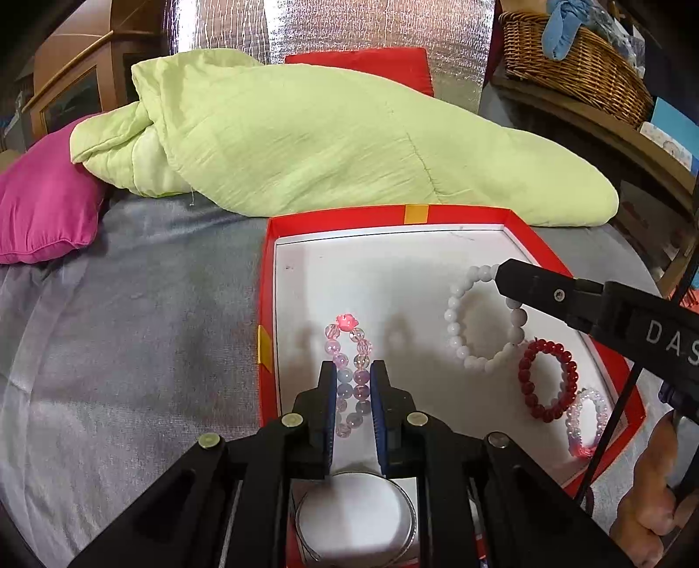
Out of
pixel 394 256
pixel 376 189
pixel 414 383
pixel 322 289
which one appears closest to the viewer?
pixel 414 383

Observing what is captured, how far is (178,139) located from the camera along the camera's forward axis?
0.613ft

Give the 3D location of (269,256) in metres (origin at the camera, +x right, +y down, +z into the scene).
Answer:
(-0.064, -0.035, 0.206)

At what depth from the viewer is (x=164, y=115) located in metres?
0.18

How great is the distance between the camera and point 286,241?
9.53 inches

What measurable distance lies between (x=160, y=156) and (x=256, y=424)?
0.904ft

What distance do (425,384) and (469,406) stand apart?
0.03 meters

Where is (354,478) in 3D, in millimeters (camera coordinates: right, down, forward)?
(3, 96, 121)

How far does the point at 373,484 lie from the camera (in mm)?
119

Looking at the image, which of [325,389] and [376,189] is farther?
[376,189]

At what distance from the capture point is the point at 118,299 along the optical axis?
20.4cm

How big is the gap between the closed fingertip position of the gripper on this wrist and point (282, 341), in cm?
6.7

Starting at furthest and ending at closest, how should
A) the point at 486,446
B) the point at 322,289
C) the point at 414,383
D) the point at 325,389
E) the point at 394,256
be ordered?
the point at 394,256, the point at 322,289, the point at 414,383, the point at 325,389, the point at 486,446

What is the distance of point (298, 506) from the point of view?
0.11 m

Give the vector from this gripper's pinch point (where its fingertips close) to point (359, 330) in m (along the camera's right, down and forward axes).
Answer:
(0.005, -0.020, 0.005)

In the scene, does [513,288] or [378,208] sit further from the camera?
[378,208]

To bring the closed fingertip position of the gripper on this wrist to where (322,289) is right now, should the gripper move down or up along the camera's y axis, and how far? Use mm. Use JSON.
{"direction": "up", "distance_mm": 43}

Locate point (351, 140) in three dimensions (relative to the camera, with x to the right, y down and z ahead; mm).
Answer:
(3, -159, 233)

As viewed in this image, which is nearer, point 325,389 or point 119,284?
point 325,389

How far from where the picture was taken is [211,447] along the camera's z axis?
0.06m

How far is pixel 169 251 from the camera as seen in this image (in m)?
0.26

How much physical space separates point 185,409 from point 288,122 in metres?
0.26

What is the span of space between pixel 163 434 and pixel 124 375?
0.07 metres

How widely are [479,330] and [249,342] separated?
168mm

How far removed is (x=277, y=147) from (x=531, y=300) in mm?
244

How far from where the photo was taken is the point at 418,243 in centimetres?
24.6

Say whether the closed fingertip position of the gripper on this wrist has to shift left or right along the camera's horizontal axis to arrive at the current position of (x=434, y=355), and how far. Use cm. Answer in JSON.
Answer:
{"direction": "right", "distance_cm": 5.8}
